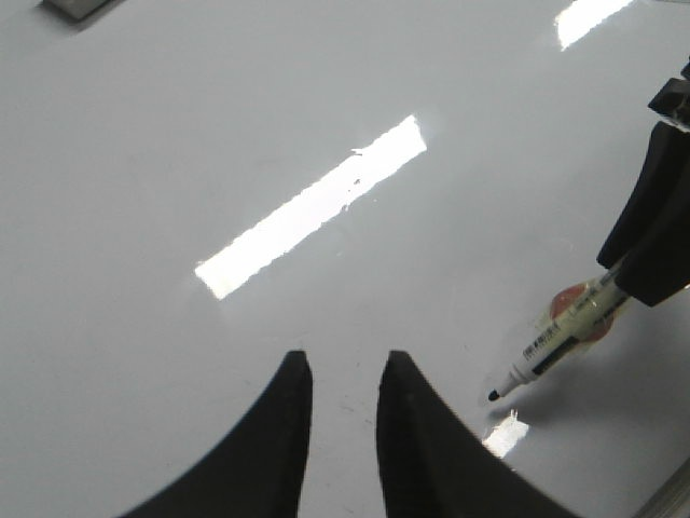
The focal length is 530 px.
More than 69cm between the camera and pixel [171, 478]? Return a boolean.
False
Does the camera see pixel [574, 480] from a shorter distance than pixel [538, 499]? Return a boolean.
False
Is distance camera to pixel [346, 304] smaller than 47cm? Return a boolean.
True
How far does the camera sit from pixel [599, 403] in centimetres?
Pixel [599, 403] has a depth from the camera of 29.9cm.
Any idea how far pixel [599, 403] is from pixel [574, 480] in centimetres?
The straight-line distance between pixel [599, 403] and pixel [574, 480] is 4.5cm.
